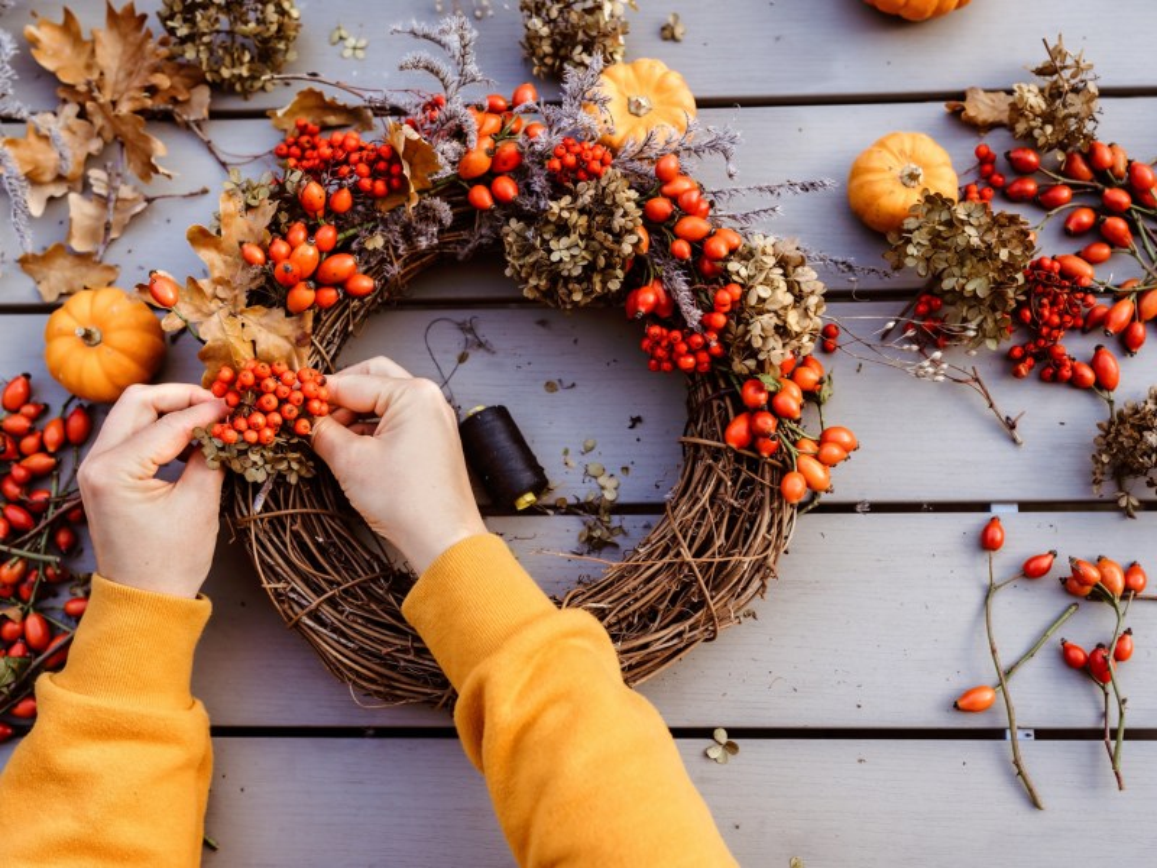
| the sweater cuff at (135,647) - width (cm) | 8.4 |
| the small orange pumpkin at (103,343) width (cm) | 6.8 |
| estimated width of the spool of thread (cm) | 3.3 |
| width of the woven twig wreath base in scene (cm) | 28.8 |
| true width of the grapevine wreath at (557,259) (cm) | 38.1 |
